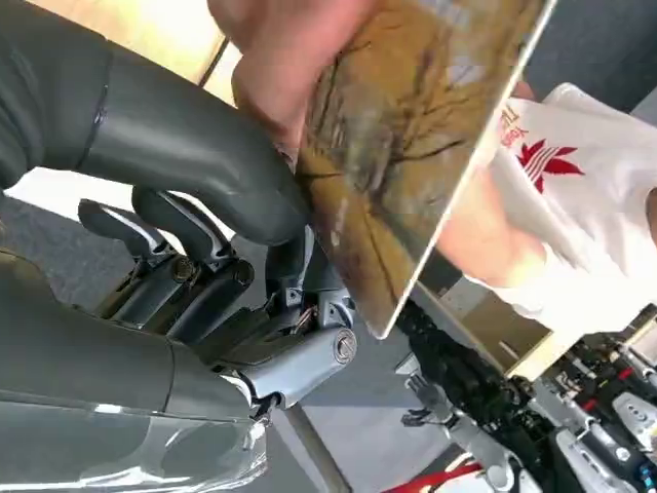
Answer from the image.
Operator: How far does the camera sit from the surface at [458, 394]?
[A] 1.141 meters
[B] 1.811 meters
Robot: [B] 1.811 meters
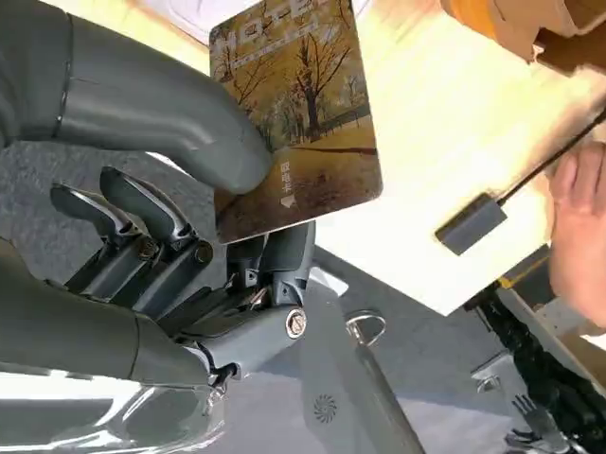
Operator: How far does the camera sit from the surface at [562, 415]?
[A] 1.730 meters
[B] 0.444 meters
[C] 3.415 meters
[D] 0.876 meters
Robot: [A] 1.730 meters
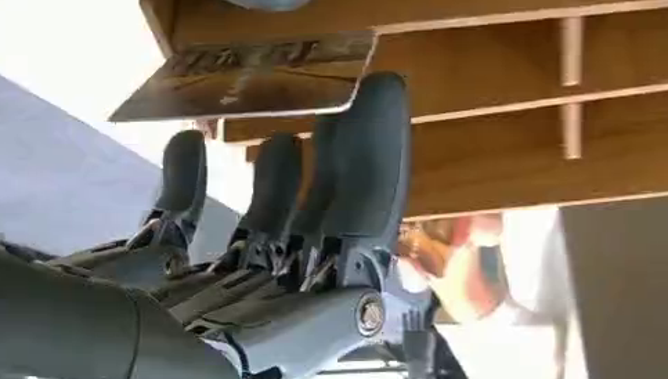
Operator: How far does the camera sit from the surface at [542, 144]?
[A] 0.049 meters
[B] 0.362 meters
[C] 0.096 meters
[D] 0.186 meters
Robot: [D] 0.186 meters
